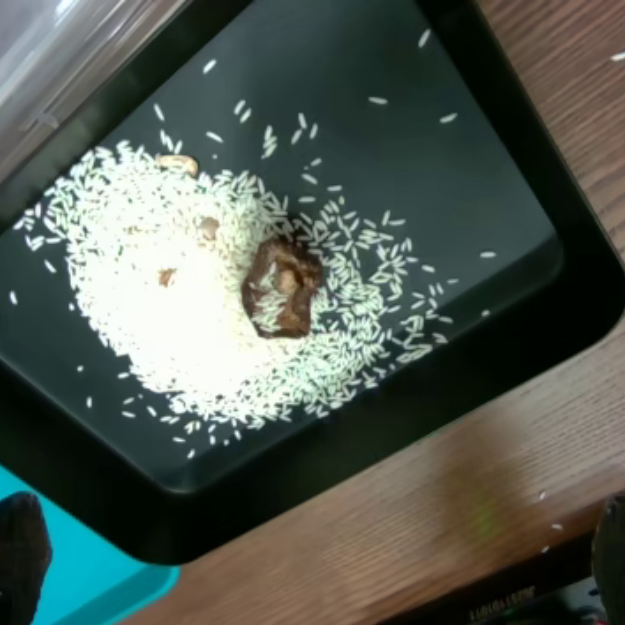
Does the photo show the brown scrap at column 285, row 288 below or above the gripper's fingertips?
Above
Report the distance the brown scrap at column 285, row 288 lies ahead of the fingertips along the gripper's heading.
14.6 cm
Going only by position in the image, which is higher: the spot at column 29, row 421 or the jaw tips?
The spot at column 29, row 421
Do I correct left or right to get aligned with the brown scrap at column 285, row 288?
Left
